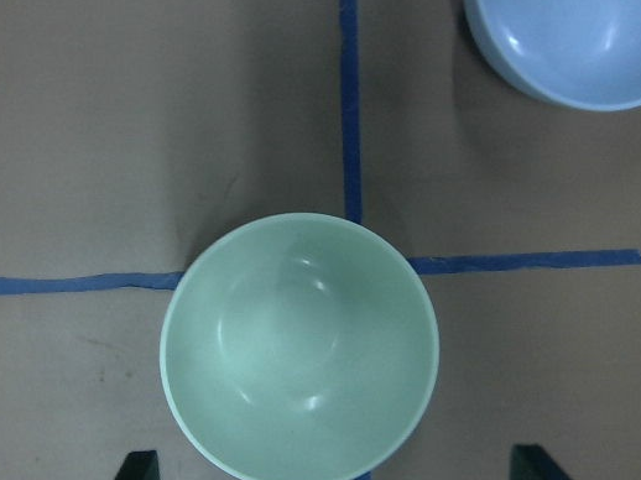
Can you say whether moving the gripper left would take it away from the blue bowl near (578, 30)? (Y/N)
Y
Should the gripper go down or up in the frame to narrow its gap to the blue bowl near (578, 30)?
up
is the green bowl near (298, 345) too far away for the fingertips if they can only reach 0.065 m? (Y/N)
Y
